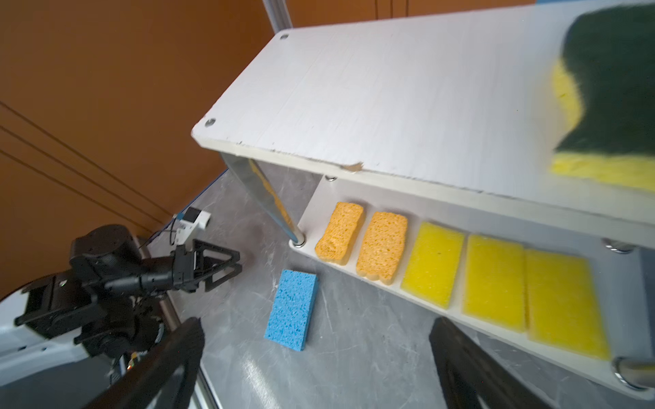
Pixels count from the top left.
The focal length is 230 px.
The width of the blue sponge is 7.7 cm.
